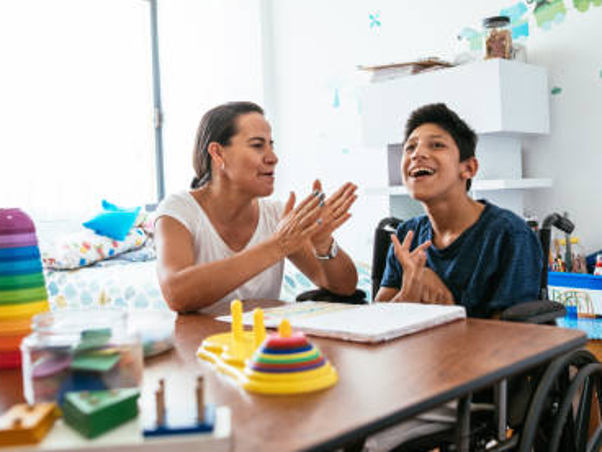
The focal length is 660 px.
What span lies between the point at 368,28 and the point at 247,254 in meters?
2.32

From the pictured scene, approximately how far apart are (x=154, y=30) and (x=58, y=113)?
108 cm

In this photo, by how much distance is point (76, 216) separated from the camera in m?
4.05

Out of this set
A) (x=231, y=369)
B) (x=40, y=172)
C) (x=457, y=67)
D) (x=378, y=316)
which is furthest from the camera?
(x=40, y=172)

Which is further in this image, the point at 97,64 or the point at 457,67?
the point at 97,64

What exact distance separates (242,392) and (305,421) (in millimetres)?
138

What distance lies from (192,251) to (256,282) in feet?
0.64

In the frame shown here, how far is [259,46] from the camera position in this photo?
4.01 m

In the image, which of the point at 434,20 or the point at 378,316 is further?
the point at 434,20

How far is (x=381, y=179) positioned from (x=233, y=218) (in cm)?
175

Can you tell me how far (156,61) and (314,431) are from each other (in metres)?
4.32

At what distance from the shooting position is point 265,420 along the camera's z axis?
2.38ft

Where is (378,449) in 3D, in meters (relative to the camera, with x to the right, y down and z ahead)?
(0.13, 0.39, 1.16)

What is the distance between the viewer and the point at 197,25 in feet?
14.6

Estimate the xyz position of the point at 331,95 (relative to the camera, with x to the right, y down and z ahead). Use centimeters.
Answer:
(17, -74, 375)

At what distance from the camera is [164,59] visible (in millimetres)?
4644

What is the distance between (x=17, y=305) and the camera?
0.99m

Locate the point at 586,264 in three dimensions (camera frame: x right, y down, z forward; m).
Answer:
(1.09, 0.15, 2.59)

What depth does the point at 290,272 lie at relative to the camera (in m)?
3.14

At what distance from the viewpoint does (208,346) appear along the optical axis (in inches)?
40.5

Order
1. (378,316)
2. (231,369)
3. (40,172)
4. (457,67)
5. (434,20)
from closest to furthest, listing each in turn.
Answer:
(231,369), (378,316), (457,67), (434,20), (40,172)

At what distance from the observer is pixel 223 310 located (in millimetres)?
1616

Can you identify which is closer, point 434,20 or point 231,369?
point 231,369
